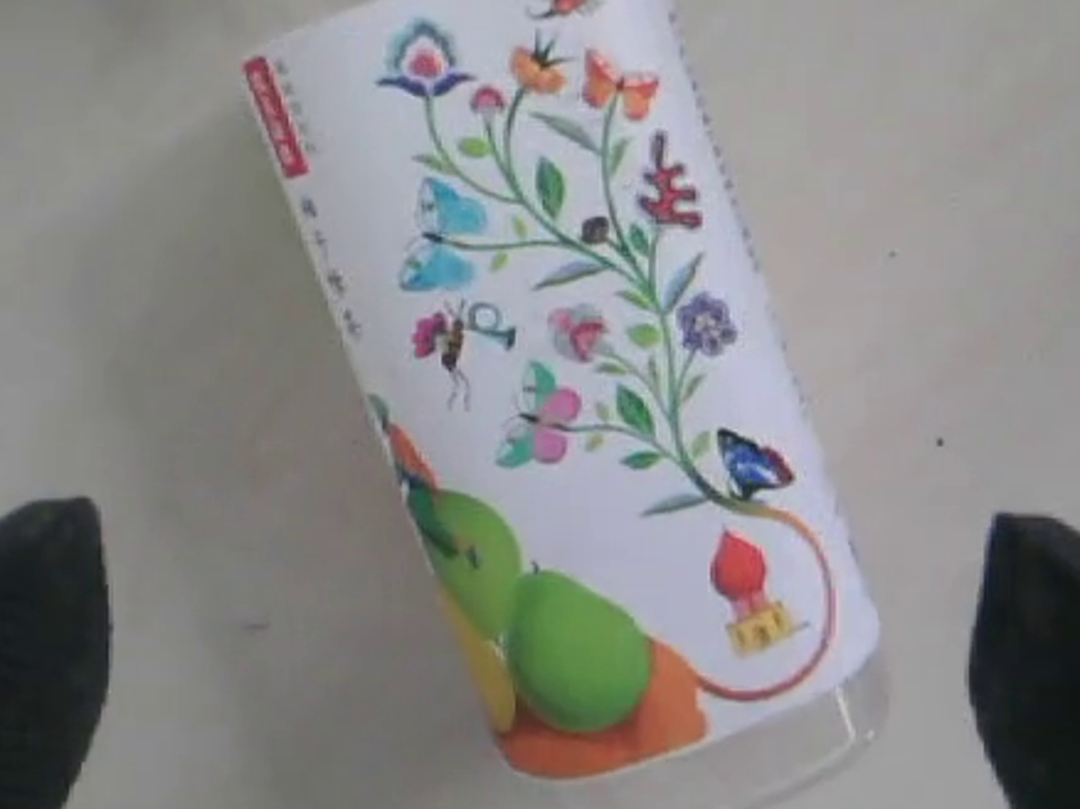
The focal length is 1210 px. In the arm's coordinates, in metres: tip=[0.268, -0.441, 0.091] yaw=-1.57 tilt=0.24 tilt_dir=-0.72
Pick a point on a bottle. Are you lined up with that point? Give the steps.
Bottle: pixel (469, 92)
Where the gripper would land: (512, 473)
Gap right in the image: about -0.005 m
Gap up in the image: about 0.048 m
Image right, in the arm's axes = (cos(yaw), sin(yaw)) = (cos(-1.57), sin(-1.57)) = (0.001, -1.000)
Image up, in the arm's axes = (-sin(yaw), cos(yaw)) = (1.000, 0.001)
Move = gap right * image right + gap up * image up = -0.005 * (0.001, -1.000) + 0.048 * (1.000, 0.001) = (0.048, 0.005) m
Target = tip + move = (0.268, -0.441) + (0.048, 0.005) = (0.316, -0.436) m
Distance to move = sqrt(0.048^2 + 0.005^2) = 0.048 m
Lined up (within 0.02 m)? 0.048 >= 0.02, so no
